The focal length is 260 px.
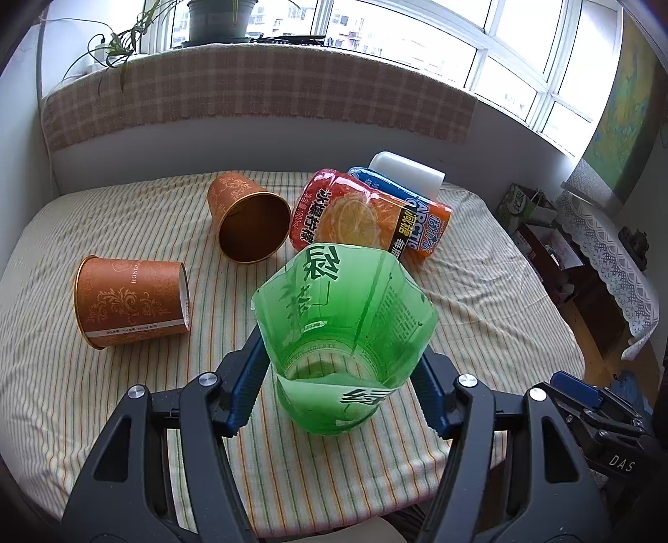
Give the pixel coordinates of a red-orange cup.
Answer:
[346, 213]

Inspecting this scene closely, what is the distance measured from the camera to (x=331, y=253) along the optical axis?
10.8cm

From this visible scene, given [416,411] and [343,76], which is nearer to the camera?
[416,411]

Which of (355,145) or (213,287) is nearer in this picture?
(213,287)

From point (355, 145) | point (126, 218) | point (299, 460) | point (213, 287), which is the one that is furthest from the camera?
point (355, 145)

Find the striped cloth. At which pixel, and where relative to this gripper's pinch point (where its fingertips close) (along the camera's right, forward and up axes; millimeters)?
[480,301], offset (168, 131, -7)

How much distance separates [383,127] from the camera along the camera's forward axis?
0.452m

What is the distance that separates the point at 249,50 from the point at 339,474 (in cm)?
52.7

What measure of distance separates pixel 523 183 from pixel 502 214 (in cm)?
14.2

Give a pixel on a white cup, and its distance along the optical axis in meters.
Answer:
(407,169), 0.301 meters

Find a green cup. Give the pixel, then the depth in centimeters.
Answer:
(342,334), 13.7 centimeters

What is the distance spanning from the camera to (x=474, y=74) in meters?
1.000

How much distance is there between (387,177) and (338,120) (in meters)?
0.226

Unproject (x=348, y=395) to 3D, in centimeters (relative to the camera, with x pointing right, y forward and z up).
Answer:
(0.5, 8.3, -4.6)

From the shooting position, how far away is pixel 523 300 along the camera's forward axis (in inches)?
10.90

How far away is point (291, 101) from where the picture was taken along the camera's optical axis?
377mm

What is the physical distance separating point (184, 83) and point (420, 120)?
17.87 inches

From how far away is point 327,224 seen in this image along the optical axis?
0.205 metres

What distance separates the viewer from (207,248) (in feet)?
0.793

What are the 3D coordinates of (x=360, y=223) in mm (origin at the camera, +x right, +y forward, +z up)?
(20, 203, 33)

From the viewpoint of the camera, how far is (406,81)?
0.383 meters

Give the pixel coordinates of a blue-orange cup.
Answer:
(421, 222)
